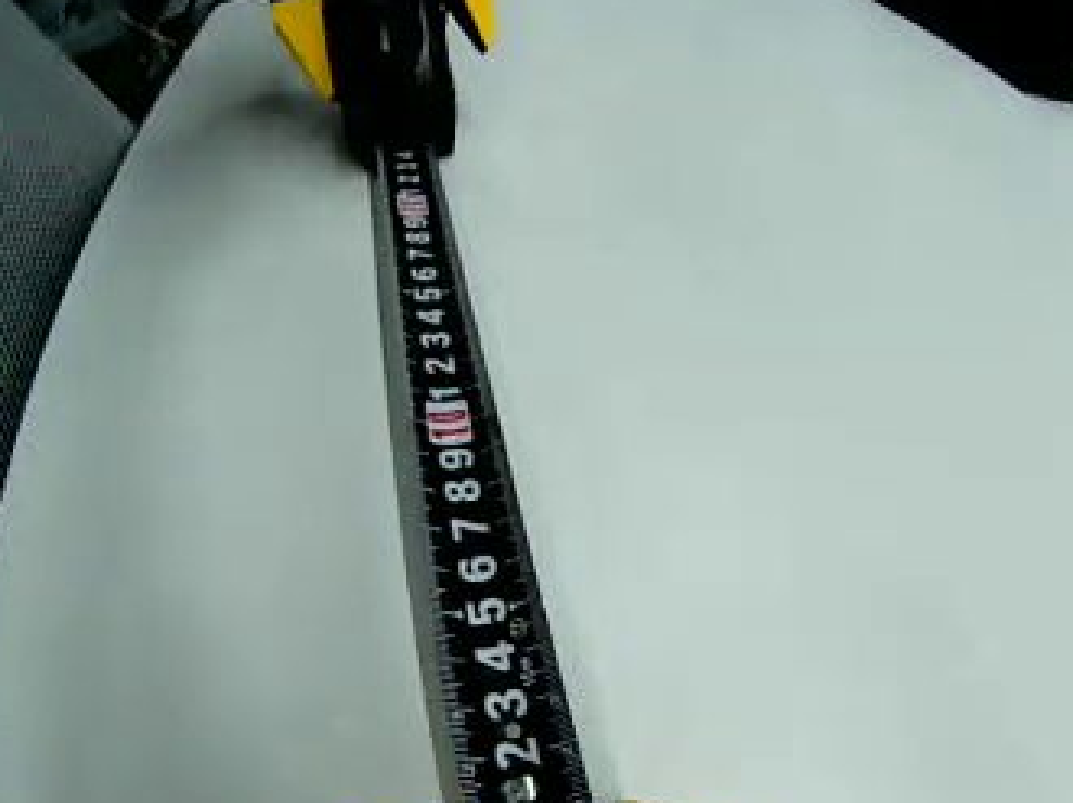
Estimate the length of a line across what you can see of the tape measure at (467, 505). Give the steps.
Physical size ~ 2.6 cm
Opposite edges: (405, 521), (515, 494)
Size in the image = sqrt((515 - 405)**2 + (521 - 494)**2) = 113 px
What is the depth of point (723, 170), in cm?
24.2
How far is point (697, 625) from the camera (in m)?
0.150
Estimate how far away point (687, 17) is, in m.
0.333
